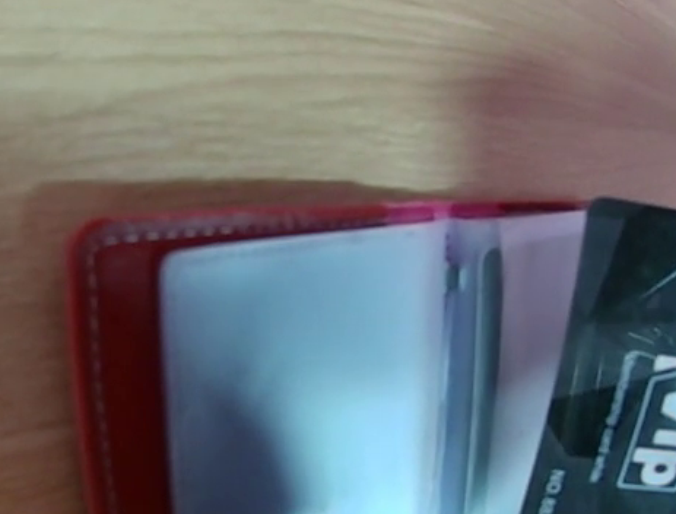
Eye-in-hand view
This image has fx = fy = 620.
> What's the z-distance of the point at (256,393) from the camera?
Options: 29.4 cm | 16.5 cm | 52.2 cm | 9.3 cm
9.3 cm
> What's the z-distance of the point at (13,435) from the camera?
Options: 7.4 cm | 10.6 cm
7.4 cm
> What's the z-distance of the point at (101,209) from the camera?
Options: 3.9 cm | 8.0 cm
8.0 cm
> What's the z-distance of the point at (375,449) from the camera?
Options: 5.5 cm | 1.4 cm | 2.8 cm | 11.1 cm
11.1 cm
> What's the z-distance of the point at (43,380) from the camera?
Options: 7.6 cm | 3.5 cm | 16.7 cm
7.6 cm
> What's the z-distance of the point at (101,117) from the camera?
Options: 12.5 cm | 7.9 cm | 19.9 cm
7.9 cm
